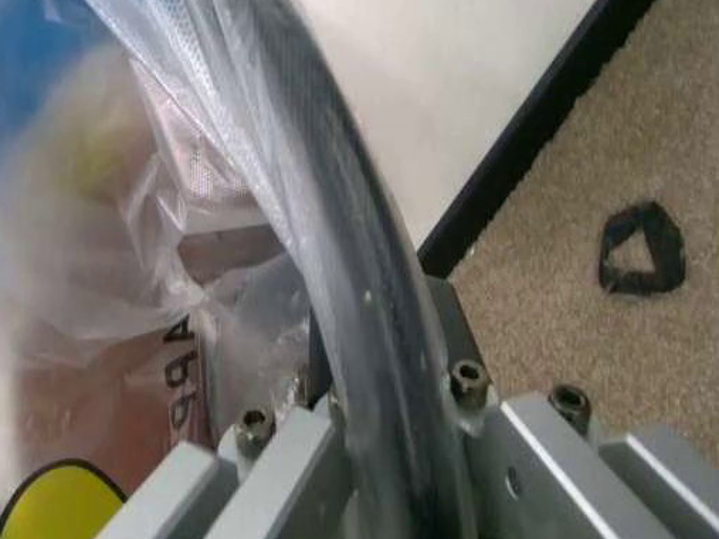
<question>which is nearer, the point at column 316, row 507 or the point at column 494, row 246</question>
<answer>point at column 316, row 507</answer>
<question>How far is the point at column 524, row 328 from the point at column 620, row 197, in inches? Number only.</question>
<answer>4.6</answer>
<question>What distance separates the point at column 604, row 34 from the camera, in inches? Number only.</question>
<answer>17.5</answer>
